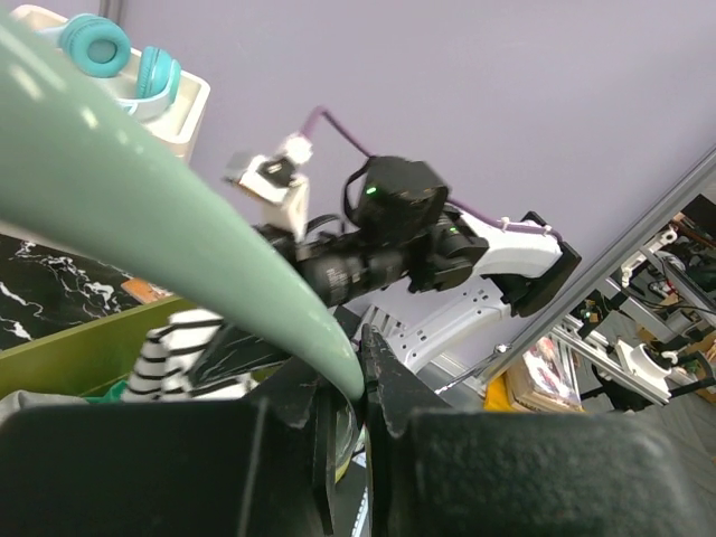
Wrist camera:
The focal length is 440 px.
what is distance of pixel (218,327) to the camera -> 33.9 cm
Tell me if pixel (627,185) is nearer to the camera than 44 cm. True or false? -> False
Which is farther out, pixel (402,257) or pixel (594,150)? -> Pixel (594,150)
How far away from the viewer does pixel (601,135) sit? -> 69.9 cm
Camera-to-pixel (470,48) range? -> 69.5 cm
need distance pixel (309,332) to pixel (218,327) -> 28.9 cm
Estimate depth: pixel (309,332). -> 7.0 cm
